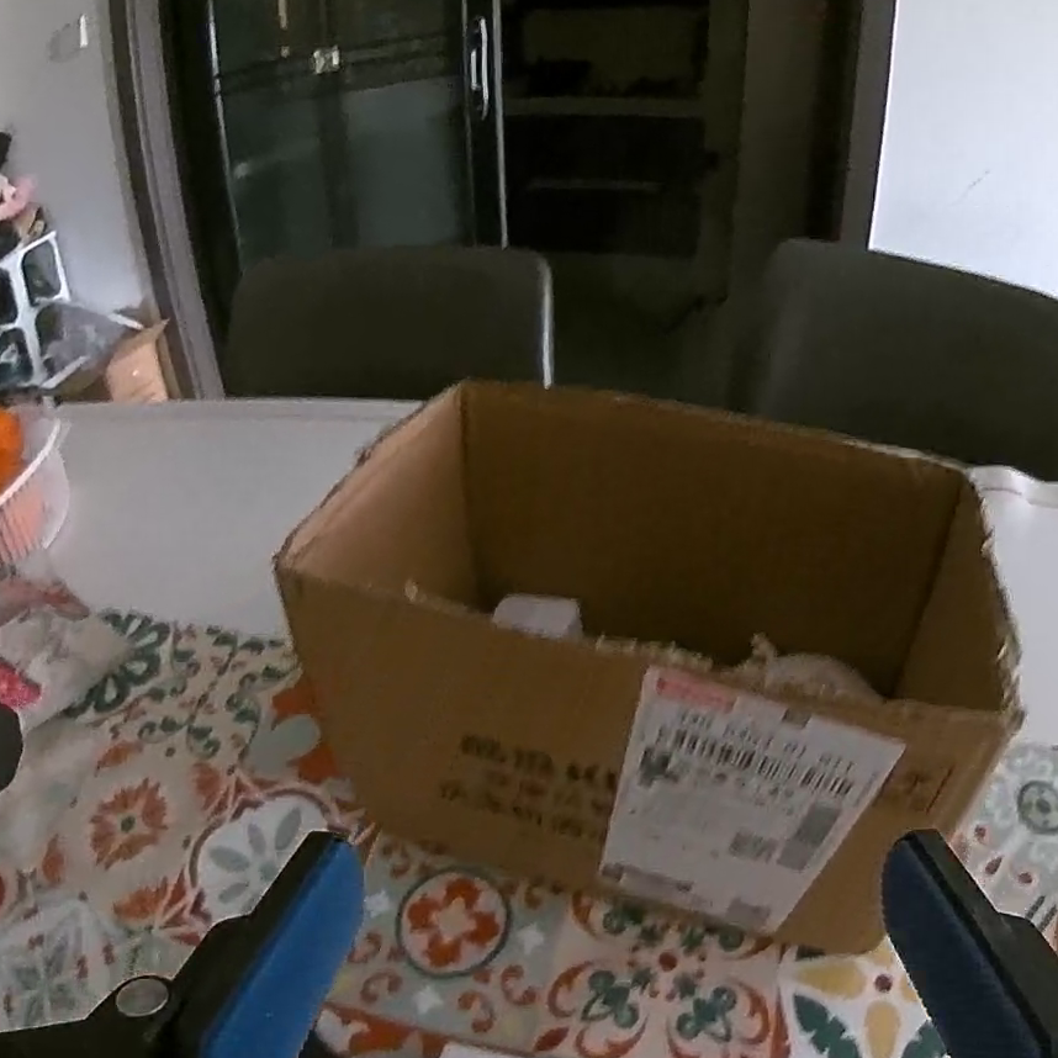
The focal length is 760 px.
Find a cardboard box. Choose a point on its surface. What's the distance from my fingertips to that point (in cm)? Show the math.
Where the fingertips would meet: at (627, 845), depth ≈ 12.9 cm
Cardboard box: at (696, 529), depth ≈ 34.4 cm
Ahead = object depth - fingertip depth = 34.4 - 12.9 = 21.5 cm
Right of the fingertips ≈ 3.3 cm
Down from the fingertips ≈ -8.5 cm
Straight-line distance = √(ahead² + right² + down²) = √(21.5² + 3.3² + (-8.5)²) = 23.4 cm
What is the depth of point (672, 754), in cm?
22.6
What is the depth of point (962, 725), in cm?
18.7
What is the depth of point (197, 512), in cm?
52.6
